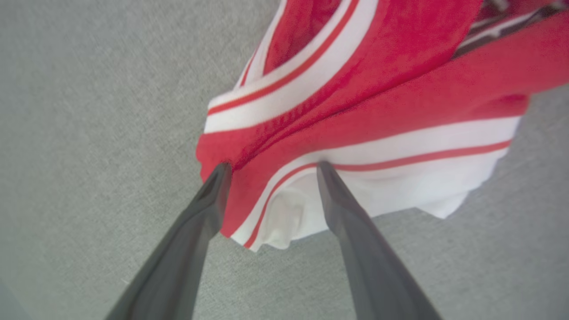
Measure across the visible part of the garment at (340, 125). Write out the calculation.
Actual span ≈ 15.9 cm
Edges: (205, 125), (516, 125)
Span in the image = 516 - 205 = 311 px
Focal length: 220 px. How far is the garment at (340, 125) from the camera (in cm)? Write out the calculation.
Depth = focal length · actual span / span in the image = 220 · 15.9 / 311 = 11.2 cm
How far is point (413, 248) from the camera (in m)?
0.128
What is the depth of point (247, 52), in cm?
12.3
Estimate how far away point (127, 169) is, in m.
0.148
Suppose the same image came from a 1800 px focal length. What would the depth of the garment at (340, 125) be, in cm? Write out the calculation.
Depth = focal length · actual span / span in the image = 1800 · 15.9 / 311 = 92.0 cm
